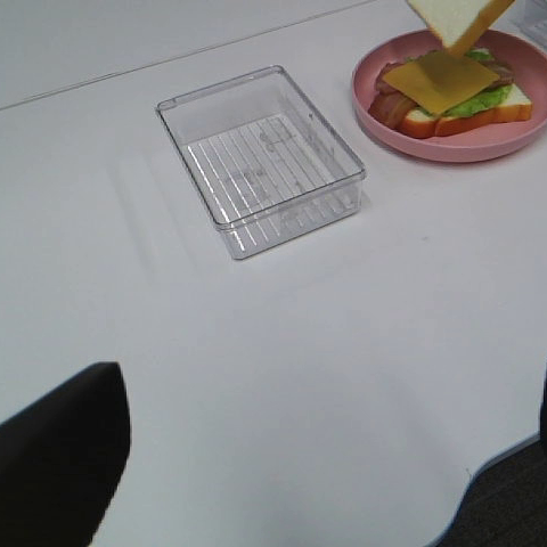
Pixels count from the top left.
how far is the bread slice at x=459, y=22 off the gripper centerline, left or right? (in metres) 0.114 m right
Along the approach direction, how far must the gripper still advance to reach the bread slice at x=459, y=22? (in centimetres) 41.0 cm
